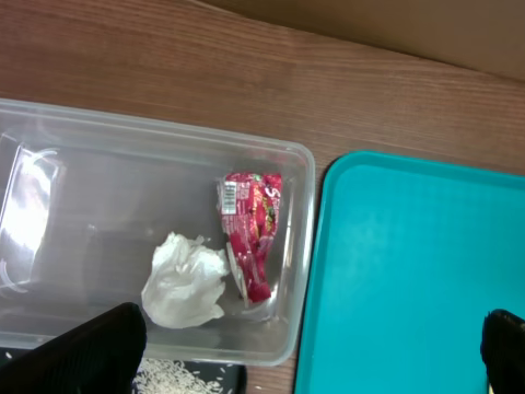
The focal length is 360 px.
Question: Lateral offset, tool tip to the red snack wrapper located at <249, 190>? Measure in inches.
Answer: 2.7 inches to the left or so.

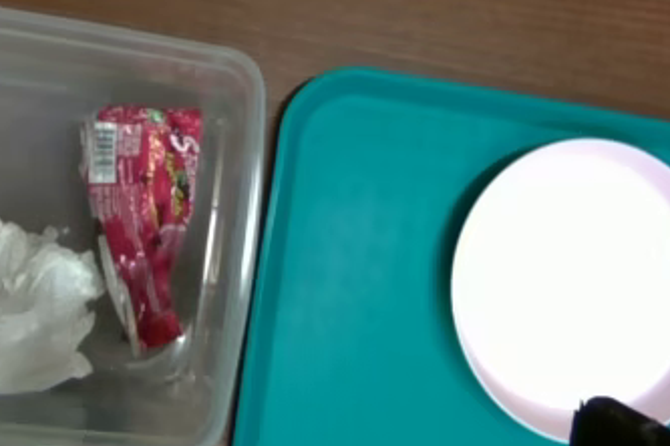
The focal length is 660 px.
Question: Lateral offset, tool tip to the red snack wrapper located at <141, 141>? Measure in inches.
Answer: 2.6 inches to the left or so.

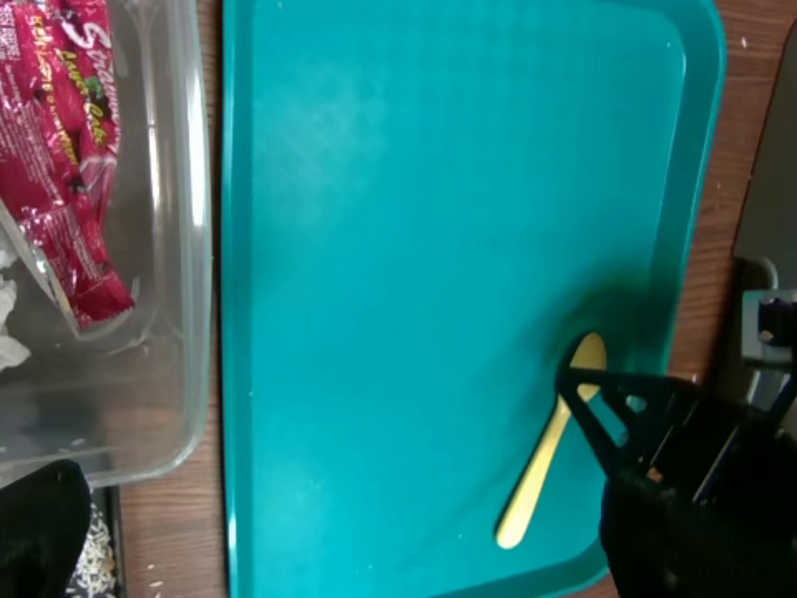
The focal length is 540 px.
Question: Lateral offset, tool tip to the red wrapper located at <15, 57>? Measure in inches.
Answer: 5.0 inches to the left or so.

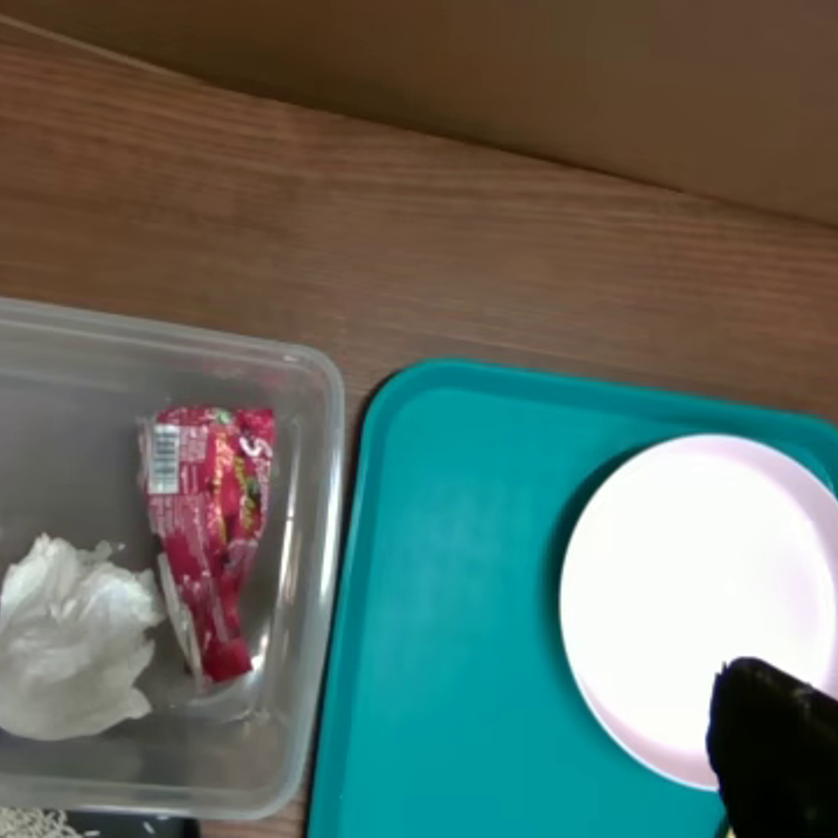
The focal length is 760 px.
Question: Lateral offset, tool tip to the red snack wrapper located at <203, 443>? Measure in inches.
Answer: 2.9 inches to the left or so.

